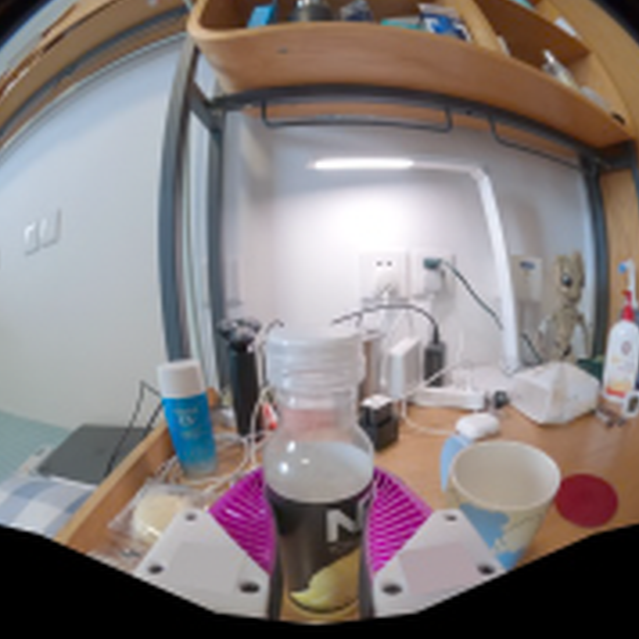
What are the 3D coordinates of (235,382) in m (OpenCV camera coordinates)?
(-0.128, 0.094, 0.457)

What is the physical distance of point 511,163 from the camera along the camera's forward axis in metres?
0.604

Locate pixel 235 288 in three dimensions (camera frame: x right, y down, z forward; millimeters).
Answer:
(-186, -69, 675)

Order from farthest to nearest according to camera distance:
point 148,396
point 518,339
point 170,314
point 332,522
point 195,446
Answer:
1. point 148,396
2. point 518,339
3. point 170,314
4. point 195,446
5. point 332,522

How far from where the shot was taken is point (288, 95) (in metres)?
0.469

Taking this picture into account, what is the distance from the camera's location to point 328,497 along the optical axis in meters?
0.095

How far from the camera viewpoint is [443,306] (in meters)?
0.659

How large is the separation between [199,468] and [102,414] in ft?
2.163

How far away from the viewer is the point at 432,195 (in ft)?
2.080

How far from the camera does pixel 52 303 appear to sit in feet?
2.371

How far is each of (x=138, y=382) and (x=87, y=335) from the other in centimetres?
22.1

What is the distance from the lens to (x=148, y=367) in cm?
73.2

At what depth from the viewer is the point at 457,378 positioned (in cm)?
59.8

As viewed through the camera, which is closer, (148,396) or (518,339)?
(518,339)

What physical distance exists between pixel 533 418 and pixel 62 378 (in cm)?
125.8

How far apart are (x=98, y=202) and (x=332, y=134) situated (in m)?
0.659

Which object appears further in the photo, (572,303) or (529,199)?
(529,199)

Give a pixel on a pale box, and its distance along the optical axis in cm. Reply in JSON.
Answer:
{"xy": [554, 393], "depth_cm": 38.0}

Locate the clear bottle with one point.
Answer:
(317,479)
